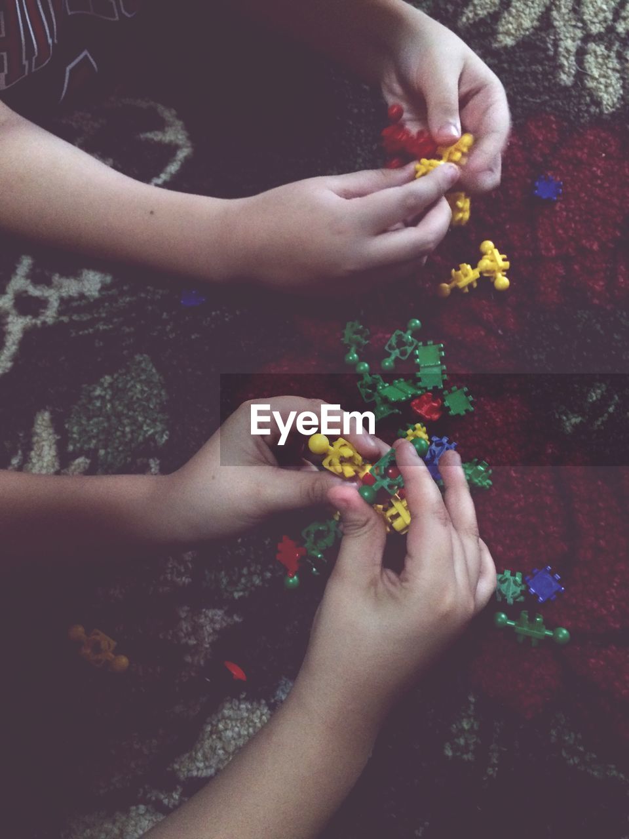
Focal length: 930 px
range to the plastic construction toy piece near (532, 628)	45.4 cm
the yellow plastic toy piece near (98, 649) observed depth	45.5 cm
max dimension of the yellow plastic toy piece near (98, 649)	3.4 cm
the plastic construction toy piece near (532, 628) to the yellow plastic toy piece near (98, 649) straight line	21.2 cm
